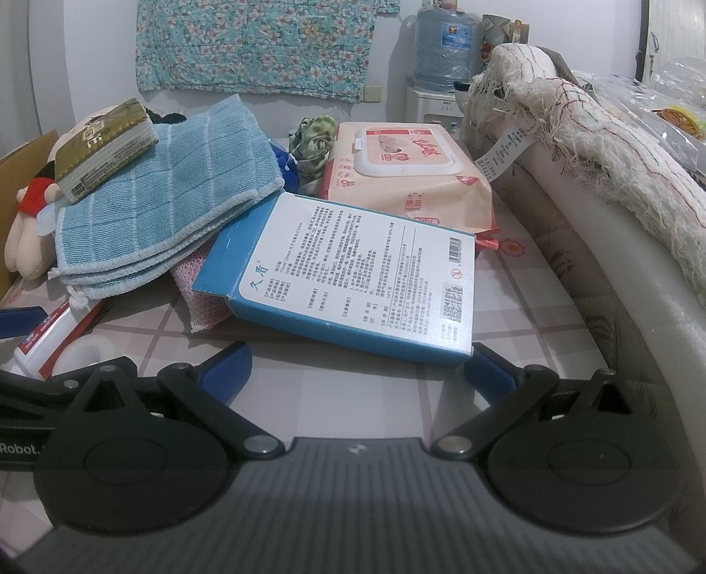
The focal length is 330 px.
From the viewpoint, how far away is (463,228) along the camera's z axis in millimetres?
185

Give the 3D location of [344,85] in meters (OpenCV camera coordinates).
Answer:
(-0.071, -0.891, 1.398)

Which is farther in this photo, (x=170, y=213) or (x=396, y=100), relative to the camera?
(x=396, y=100)

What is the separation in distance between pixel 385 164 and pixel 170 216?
13.5 cm

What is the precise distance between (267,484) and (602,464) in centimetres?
6.0

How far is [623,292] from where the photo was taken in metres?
0.13

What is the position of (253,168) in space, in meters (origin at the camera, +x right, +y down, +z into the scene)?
(-0.057, -0.055, 0.165)

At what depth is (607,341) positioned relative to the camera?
151 mm

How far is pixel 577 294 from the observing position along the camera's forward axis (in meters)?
0.18

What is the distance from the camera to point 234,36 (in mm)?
1189

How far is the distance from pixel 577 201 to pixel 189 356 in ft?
0.78

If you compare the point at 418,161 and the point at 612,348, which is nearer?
the point at 612,348

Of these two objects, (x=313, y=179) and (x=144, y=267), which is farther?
(x=313, y=179)

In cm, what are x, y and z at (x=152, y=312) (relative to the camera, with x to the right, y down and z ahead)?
(-12.6, 2.5, 17.0)

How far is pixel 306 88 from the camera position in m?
1.40

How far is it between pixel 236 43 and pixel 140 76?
0.59 meters

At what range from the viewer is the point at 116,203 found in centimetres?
15.5

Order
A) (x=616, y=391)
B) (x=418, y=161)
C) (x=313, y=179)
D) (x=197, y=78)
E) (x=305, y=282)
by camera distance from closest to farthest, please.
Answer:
(x=616, y=391) → (x=305, y=282) → (x=418, y=161) → (x=313, y=179) → (x=197, y=78)

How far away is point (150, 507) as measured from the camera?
3.3 centimetres

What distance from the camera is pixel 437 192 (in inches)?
7.13

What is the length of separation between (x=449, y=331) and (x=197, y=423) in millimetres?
106

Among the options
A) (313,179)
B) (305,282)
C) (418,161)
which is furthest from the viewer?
(313,179)

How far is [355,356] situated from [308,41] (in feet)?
5.19
